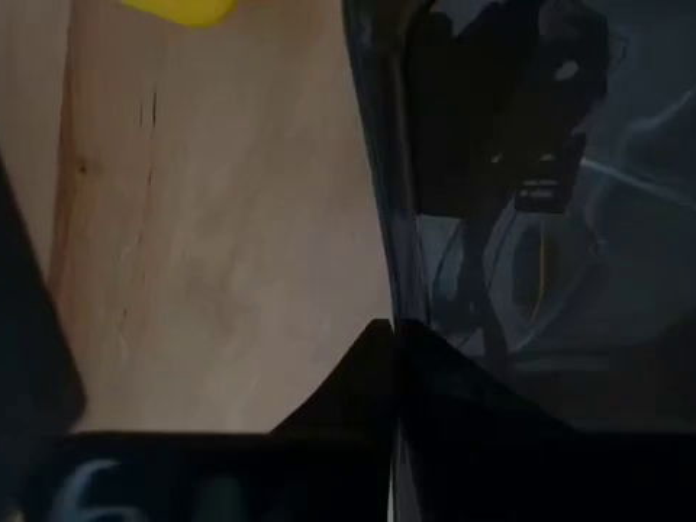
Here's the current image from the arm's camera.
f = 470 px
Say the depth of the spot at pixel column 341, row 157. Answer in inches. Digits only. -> 6.2
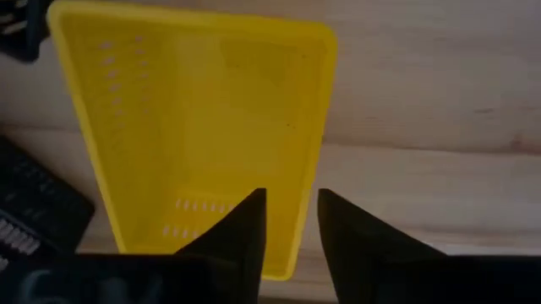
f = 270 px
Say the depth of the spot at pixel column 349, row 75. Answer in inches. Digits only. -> 6.7
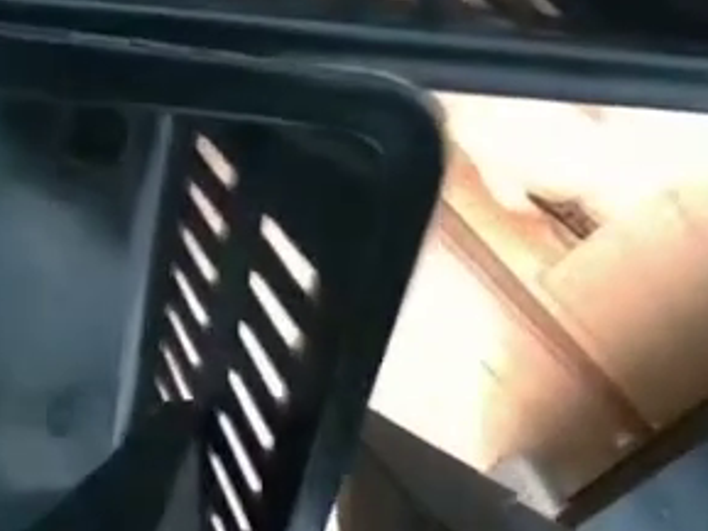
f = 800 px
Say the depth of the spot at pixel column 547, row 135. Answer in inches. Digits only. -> 5.4
